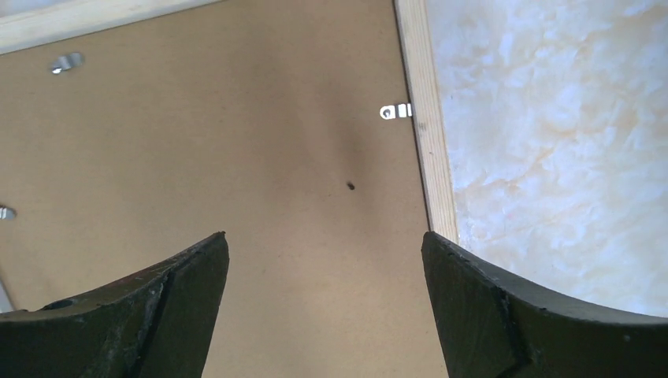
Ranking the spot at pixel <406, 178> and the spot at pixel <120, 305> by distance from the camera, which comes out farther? The spot at pixel <406, 178>
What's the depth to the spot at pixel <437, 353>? Approximately 26.4 centimeters
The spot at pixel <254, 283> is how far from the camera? Approximately 25.2 centimeters
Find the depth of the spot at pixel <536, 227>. Approximately 23.9 centimeters
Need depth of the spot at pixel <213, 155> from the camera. Approximately 23.2 centimeters
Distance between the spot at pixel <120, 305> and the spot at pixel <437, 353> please Approximately 25.1 centimeters
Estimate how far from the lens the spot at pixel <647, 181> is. Approximately 22.8 centimeters
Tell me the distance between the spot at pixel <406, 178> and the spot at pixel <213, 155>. Approximately 13.2 centimeters
